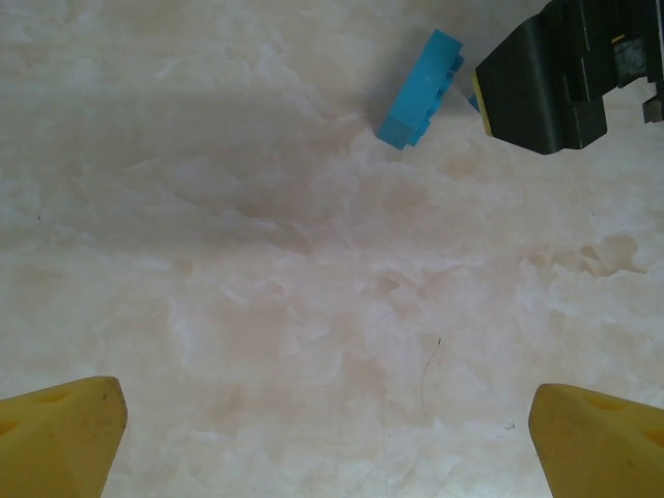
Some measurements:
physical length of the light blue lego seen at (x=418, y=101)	0.070 metres
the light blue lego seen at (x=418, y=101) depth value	0.231 metres
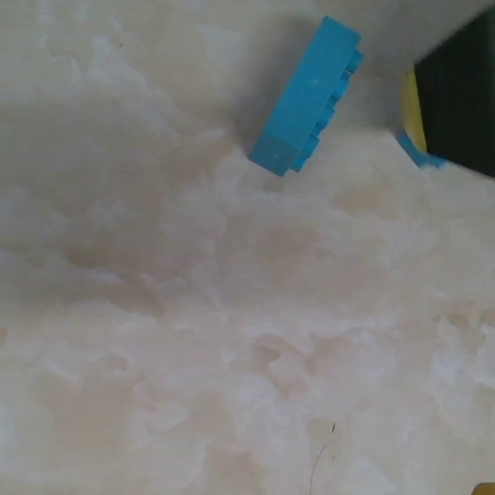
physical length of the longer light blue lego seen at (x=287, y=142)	0.070 metres
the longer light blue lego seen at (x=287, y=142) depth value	0.222 metres
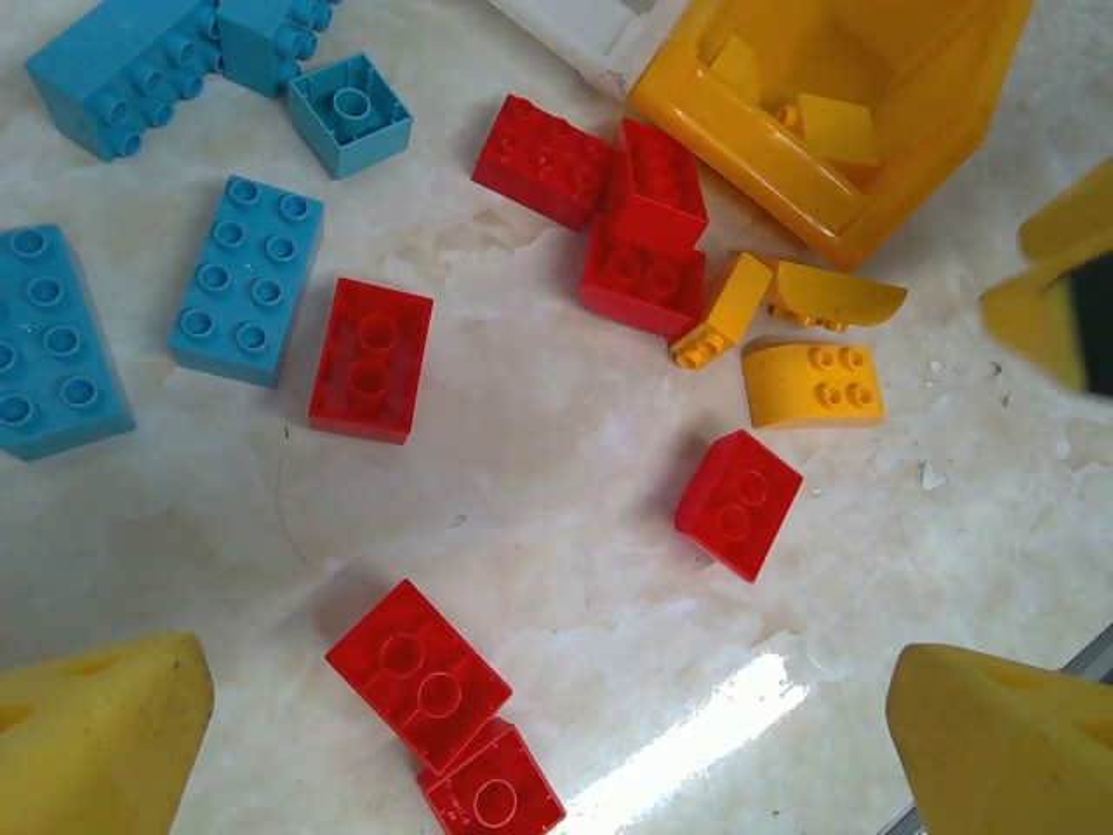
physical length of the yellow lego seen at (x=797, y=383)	0.056 metres
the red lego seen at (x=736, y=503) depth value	0.249 metres
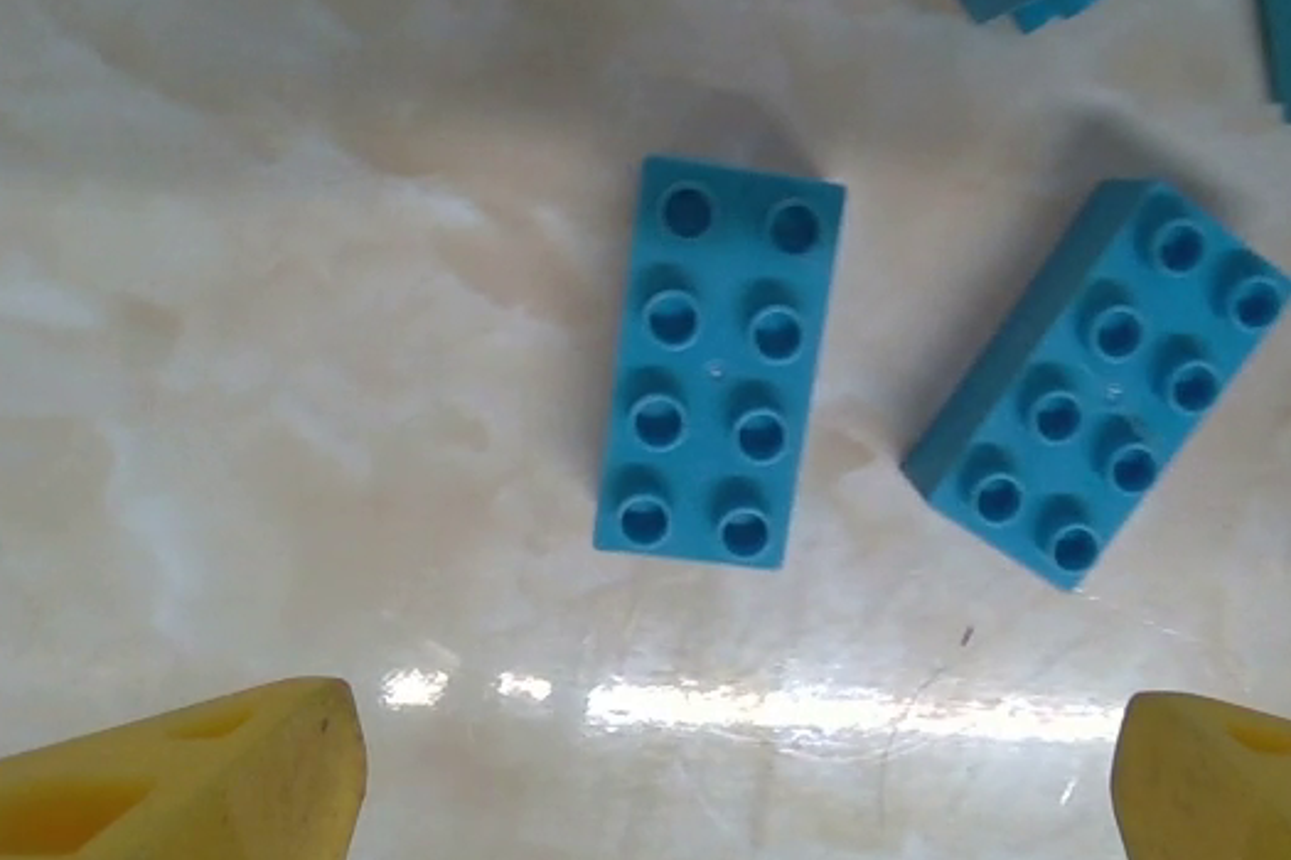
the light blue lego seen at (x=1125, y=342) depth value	0.156 metres
